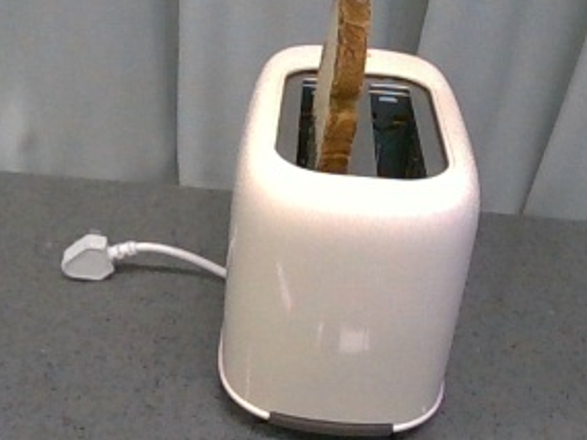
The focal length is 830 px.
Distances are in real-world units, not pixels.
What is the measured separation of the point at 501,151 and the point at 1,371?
0.440 meters

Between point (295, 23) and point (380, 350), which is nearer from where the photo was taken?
point (380, 350)

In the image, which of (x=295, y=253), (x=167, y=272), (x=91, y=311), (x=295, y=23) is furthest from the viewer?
(x=295, y=23)

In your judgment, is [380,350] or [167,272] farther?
[167,272]

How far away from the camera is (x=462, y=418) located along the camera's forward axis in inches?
19.82

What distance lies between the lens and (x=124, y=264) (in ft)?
2.017

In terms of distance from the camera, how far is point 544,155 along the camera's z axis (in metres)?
0.695

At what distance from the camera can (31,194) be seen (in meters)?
0.704

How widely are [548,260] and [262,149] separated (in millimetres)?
341

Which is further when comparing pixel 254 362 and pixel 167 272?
pixel 167 272

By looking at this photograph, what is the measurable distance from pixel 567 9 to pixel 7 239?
47.0 centimetres

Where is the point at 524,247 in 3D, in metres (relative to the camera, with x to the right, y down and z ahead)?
(0.190, 0.024, 0.689)

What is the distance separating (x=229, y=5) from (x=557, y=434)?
397 mm

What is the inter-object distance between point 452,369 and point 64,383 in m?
0.251

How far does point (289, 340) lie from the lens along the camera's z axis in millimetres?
435

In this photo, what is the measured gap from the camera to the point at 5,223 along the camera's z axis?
660 mm

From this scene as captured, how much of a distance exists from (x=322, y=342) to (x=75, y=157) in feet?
1.276

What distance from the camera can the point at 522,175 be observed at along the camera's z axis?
0.719 meters

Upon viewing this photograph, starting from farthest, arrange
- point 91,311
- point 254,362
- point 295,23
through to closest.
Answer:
point 295,23
point 91,311
point 254,362

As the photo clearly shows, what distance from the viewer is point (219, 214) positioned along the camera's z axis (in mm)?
691

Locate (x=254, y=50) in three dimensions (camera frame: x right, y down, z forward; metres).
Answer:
(-0.032, -0.136, 0.673)

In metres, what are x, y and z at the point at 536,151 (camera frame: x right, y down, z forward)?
(0.204, -0.057, 0.708)

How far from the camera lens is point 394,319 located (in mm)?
425
